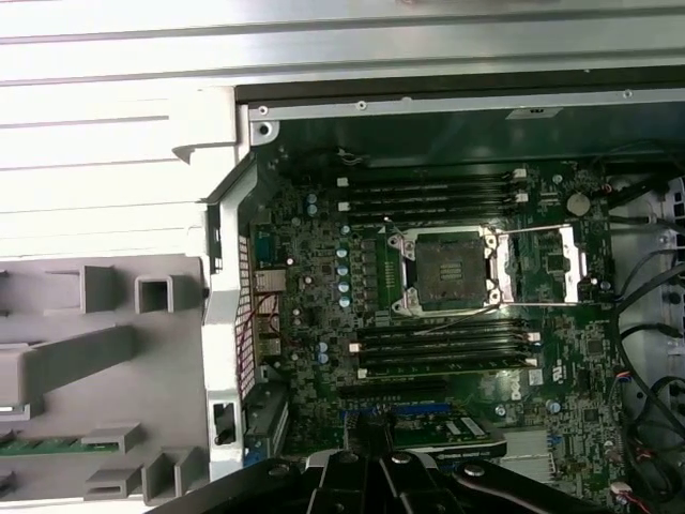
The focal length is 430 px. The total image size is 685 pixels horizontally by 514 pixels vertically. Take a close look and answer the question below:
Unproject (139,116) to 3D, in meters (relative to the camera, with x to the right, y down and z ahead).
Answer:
(-0.182, -0.133, 0.381)

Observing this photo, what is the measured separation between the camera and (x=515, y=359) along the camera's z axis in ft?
1.15

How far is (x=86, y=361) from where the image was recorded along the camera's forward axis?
302 mm

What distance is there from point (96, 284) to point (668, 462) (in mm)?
499

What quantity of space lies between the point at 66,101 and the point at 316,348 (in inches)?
12.49

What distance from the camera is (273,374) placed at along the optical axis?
35.3 centimetres

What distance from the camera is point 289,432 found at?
340mm

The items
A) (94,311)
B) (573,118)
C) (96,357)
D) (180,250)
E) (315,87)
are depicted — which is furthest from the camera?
(180,250)

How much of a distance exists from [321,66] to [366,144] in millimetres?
140

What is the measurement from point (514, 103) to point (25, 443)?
1.463ft

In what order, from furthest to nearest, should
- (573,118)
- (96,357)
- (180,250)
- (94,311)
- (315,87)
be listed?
(180,250) → (94,311) → (96,357) → (573,118) → (315,87)

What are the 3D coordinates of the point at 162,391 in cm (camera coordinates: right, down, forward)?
(-15.7, 11.3, 36.9)

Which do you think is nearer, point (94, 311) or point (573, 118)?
point (573, 118)

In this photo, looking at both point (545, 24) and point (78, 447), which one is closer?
point (78, 447)

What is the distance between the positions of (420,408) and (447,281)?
109 mm

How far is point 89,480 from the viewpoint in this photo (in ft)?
1.13

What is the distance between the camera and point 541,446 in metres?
0.35

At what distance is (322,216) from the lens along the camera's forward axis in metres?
0.36

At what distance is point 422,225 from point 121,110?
289 mm

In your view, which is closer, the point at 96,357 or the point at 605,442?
the point at 96,357

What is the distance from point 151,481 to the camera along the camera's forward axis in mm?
332

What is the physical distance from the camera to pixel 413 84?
21.3 cm

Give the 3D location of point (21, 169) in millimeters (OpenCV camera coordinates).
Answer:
(-289, -84, 379)
